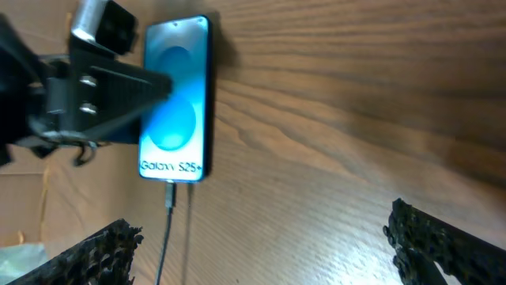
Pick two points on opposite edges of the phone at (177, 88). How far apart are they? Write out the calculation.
Physical size ≈ 15.5 cm
Endpoints: (172, 181), (181, 19)
Apparent size = √((181 - 172)² + (181 - 19)²) = 162 px
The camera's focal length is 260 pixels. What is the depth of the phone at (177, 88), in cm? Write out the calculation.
Depth = focal length × physical size / apparent size = 260 × 15.5 / 162 = 24.9 cm
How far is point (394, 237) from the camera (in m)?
0.090
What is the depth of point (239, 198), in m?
0.208
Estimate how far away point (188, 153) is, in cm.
23.4
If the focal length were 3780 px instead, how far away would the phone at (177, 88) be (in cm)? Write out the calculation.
Depth = focal length × physical size / apparent size = 3780 × 15.5 / 162 = 361.7 cm
